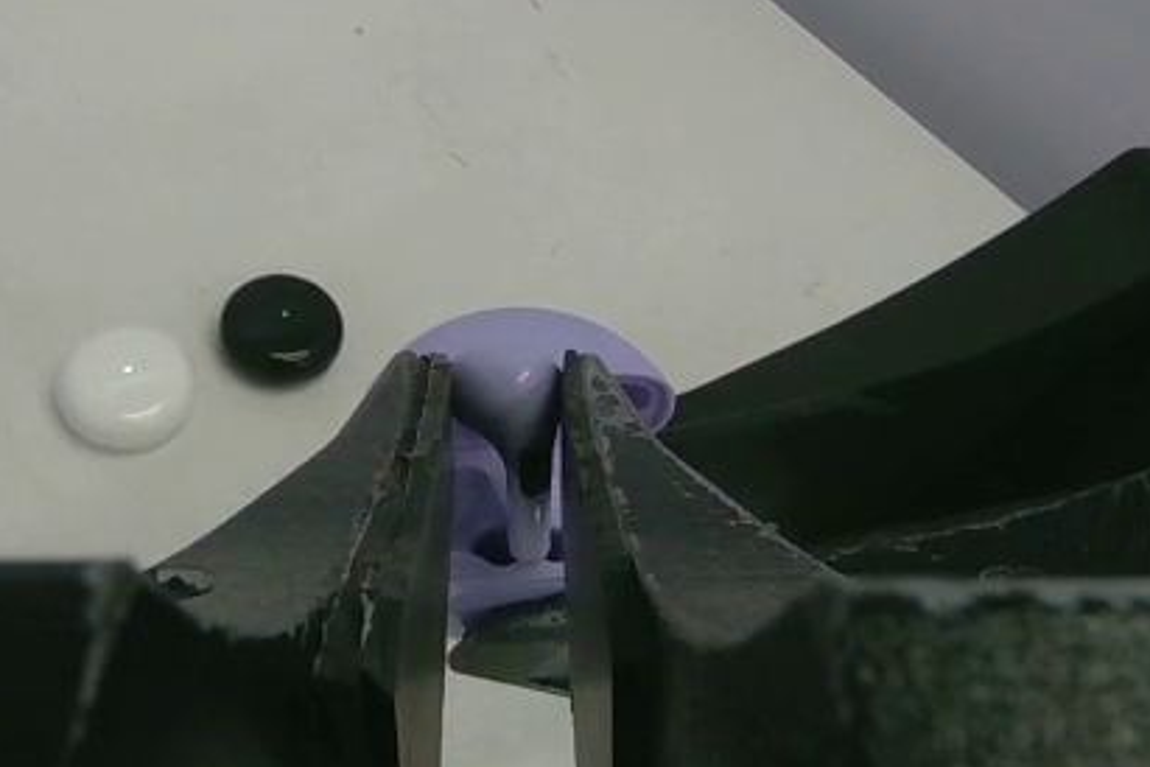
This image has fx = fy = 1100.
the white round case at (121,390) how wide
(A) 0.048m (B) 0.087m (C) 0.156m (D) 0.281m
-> (A) 0.048m
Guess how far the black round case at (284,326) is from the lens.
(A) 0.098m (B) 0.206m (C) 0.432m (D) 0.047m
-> (C) 0.432m
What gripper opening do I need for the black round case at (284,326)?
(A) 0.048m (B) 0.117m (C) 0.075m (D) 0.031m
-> (A) 0.048m
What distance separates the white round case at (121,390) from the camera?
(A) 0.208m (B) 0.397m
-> (B) 0.397m
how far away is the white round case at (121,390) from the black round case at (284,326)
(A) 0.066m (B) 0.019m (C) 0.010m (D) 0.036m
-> (A) 0.066m
